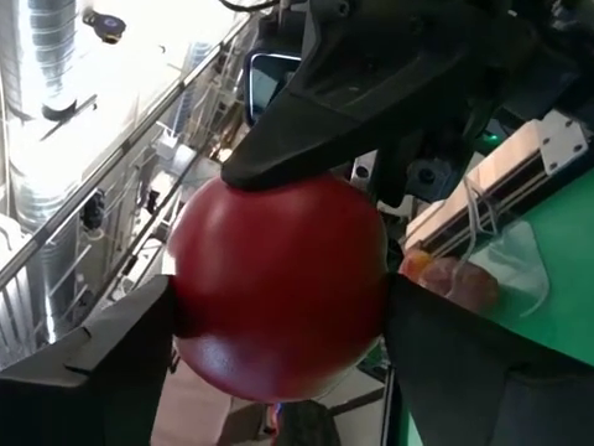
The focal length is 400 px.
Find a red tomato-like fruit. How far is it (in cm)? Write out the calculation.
Pixel: (277, 249)
Edge pixels: (275, 190), (280, 400)
Span in pixels = sqrt((280 - 275)^2 + (400 - 190)^2) = 210 px
Actual span ≈ 5.3 cm
Distance = focal length * actual span / span in pixels = 400 * 5.3 / 210 = 10.1 cm
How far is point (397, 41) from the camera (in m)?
0.122
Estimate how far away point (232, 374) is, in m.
0.101
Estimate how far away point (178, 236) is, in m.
0.107
